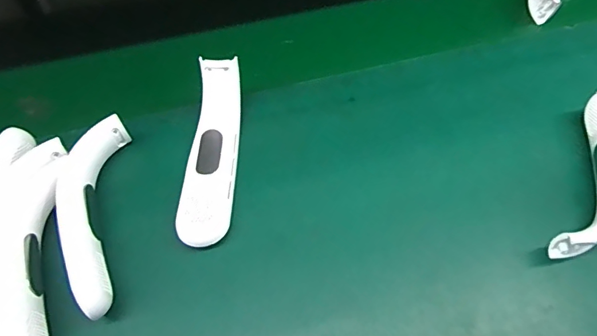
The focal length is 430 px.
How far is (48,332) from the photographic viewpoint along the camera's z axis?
1.193 ft

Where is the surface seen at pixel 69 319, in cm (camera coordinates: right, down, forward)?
(-19.9, 13.2, 37.1)

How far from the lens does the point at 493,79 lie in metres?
0.508

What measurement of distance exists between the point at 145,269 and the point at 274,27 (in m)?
0.355

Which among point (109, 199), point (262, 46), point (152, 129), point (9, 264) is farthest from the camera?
point (262, 46)

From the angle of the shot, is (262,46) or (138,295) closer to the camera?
(138,295)

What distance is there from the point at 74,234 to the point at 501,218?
0.401m

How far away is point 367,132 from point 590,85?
27.7 cm

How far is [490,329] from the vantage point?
0.369 metres

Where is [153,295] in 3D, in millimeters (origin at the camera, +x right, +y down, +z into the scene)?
(-133, 116, 391)

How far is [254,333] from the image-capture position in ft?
1.240

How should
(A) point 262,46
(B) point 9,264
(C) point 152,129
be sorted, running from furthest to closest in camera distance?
(A) point 262,46 > (C) point 152,129 > (B) point 9,264

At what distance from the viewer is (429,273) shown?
0.397 meters

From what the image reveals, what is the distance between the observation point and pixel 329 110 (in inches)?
19.38

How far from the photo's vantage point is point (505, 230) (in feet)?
1.367

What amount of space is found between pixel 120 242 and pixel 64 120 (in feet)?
0.662

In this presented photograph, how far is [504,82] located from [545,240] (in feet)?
0.644

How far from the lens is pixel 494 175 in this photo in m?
0.446

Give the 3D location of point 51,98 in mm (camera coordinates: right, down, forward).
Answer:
(-311, -88, 535)

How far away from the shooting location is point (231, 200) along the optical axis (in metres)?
0.431

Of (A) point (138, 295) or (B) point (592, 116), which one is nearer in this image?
(A) point (138, 295)

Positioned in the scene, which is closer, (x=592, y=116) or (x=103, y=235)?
(x=103, y=235)

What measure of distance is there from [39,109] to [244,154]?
0.927ft
